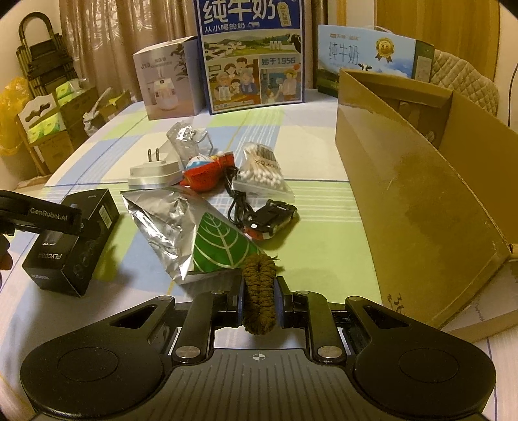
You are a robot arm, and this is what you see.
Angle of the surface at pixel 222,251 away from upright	56 degrees
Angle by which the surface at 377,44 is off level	88 degrees
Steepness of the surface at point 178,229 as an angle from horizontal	36 degrees
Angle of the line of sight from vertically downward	47 degrees
